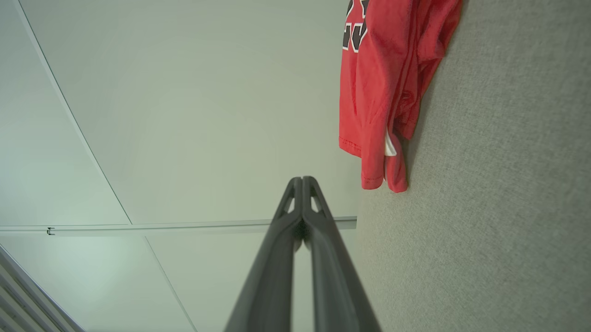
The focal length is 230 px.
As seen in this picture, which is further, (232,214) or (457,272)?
(232,214)

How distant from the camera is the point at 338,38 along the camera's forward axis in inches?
23.23

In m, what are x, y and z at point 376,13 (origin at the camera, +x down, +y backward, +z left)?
(-0.119, -0.177, -0.062)

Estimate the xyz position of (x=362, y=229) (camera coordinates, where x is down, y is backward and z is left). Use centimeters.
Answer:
(11.0, -37.6, -10.9)

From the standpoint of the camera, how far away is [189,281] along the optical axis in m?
1.053

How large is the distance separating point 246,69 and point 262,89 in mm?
66

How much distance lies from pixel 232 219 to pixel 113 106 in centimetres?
54.2

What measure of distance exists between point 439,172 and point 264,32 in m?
0.565

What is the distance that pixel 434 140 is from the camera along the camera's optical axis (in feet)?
0.588

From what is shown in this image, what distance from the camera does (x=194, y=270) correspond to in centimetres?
101.8

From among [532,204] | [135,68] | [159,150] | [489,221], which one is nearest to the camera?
[532,204]

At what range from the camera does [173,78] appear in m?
0.631

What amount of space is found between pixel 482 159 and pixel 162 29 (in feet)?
2.366

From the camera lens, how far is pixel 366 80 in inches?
8.23

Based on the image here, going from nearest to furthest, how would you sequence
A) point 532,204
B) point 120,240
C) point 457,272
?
point 532,204
point 457,272
point 120,240

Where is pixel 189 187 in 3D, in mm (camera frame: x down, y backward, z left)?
(86, -812, 387)

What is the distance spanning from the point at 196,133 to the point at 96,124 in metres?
0.315

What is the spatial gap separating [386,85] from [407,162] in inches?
3.01

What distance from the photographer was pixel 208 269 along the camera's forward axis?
101.5cm

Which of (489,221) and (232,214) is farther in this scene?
(232,214)

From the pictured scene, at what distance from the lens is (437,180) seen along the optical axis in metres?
0.179

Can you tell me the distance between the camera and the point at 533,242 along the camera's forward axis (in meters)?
0.114

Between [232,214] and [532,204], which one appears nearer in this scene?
[532,204]
